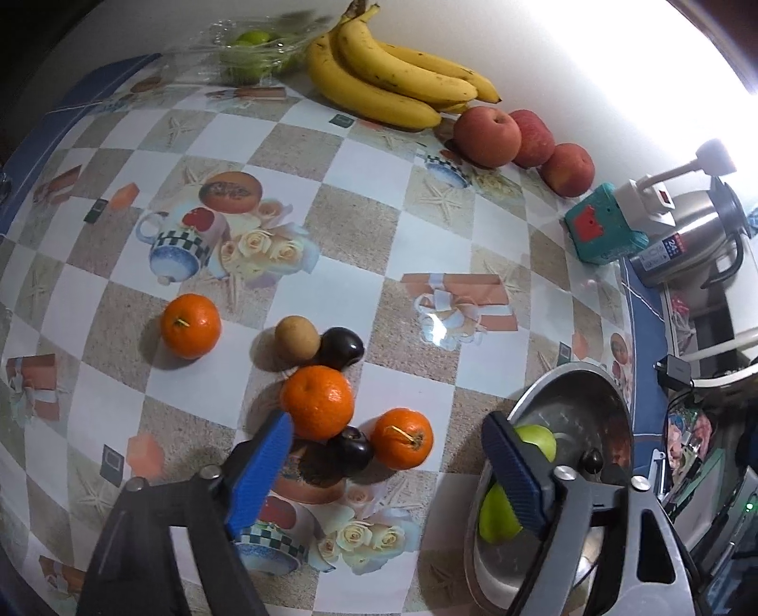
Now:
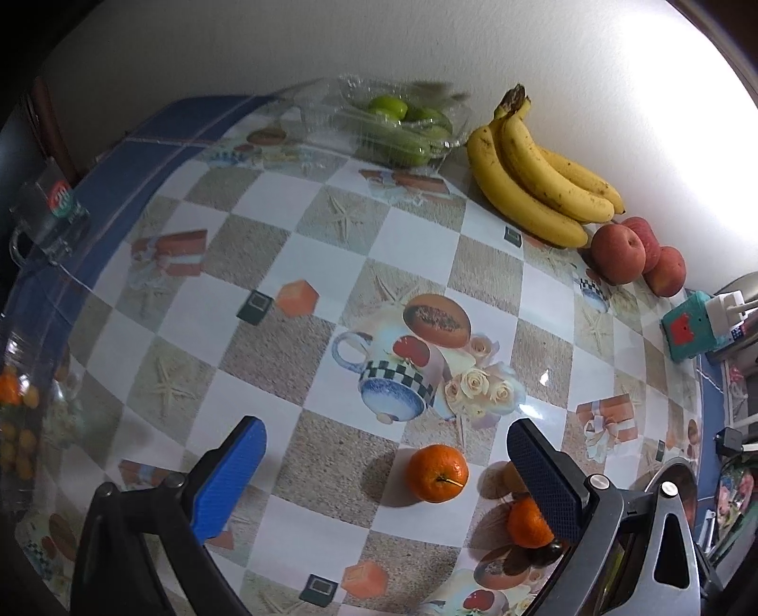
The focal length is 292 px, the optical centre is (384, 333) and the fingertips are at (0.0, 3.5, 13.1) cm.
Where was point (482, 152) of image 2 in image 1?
[316, 54]
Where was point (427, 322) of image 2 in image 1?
[218, 195]
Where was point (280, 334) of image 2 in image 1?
[106, 226]
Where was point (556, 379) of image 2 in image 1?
[370, 241]
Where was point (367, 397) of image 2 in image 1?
[153, 263]
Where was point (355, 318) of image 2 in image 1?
[159, 202]
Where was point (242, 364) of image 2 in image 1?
[80, 255]
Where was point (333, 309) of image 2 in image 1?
[146, 198]
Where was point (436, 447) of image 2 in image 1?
[188, 295]
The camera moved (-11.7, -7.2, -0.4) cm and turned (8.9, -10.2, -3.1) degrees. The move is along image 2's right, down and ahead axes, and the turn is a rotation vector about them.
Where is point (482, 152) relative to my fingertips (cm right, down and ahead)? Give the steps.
Match in image 1: (316, 54)
Lens distortion: too large to triangulate
Depth by eye ≈ 24.1 cm
Right of the camera ≈ 9.9 cm
Down from the camera ≈ -18.3 cm
From the fingertips = (right, down, depth) - fingertips = (9.9, -18.3, 24.1) - (0.0, 3.5, 13.1) = (9.9, -21.8, 11.0) cm
Between the fingers? no
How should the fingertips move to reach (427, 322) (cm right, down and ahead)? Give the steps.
Match in image 1: (218, 195)
Lens distortion: too large to triangulate
Depth by eye ≈ 21.2 cm
Right of the camera = (x - centre x) · depth / focal length = (427 - 384) · 21.2 / 292 = 3.1 cm
Down from the camera = (y - centre y) · depth / focal length = (322 - 333) · 21.2 / 292 = -0.8 cm
From the fingertips = (right, down, depth) - fingertips = (3.1, -0.8, 21.2) - (0.0, 3.5, 13.1) = (3.1, -4.3, 8.1) cm
Between the fingers? no
